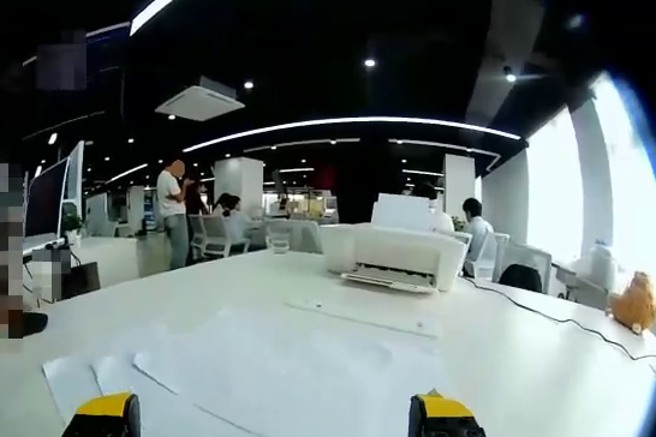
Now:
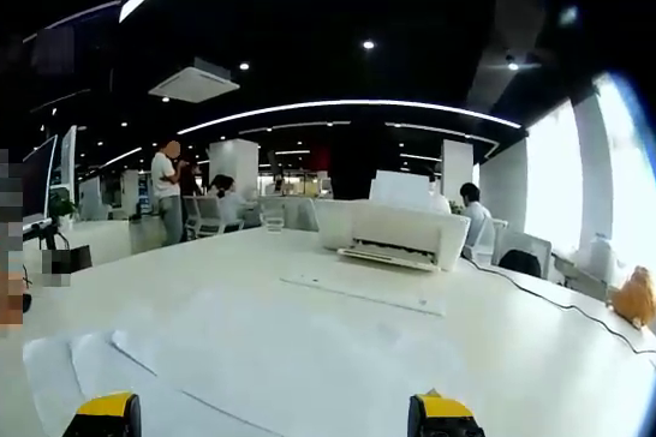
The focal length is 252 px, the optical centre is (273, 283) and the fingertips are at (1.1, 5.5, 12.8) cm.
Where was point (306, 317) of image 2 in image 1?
[310, 339]
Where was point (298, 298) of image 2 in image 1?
[302, 321]
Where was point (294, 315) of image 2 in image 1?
[300, 339]
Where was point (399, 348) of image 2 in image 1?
[397, 368]
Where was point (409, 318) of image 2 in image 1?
[407, 340]
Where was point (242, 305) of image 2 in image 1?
[251, 330]
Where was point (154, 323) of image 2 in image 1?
[166, 343]
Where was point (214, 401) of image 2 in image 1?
[224, 414]
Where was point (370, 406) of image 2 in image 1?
[368, 420]
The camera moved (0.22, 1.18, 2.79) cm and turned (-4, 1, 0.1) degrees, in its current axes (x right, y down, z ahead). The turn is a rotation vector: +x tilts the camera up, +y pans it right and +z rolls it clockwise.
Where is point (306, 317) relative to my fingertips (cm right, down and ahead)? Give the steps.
Same point in image 1: (310, 339)
Lens distortion: small
Corrected for the turn = (310, 339) rotated by (4, -1, -0.1) degrees = (305, 321)
Disparity in y = 321 − 317 = 4 px, too small to triangulate
Depth ≈ 32.2 cm
Right of the camera = (x − centre x) × depth / focal length = (306 − 273) × 32.2 / 252 = 4.2 cm
Down from the camera = (y − centre y) × depth / focal length = (317 − 283) × 32.2 / 252 = 4.3 cm
From the fingertips = (right, down, depth) − fingertips = (4.2, 4.3, 32.2) − (1.1, 5.5, 12.8) = (3.1, -1.2, 19.4) cm
Between the fingers? no
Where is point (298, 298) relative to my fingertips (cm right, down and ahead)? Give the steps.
Same point in image 1: (302, 321)
Lens distortion: small
Corrected for the turn = (302, 321) rotated by (4, -1, -0.1) degrees = (297, 303)
Disparity in y = 303 − 298 = 5 px, too small to triangulate
Depth ≈ 38.0 cm
Right of the camera = (x − centre x) × depth / focal length = (298 − 273) × 38.0 / 252 = 3.8 cm
Down from the camera = (y − centre y) × depth / focal length = (298 − 283) × 38.0 / 252 = 2.3 cm
From the fingertips = (right, down, depth) − fingertips = (3.8, 2.3, 38.0) − (1.1, 5.5, 12.8) = (2.7, -3.2, 25.2) cm
Between the fingers? no
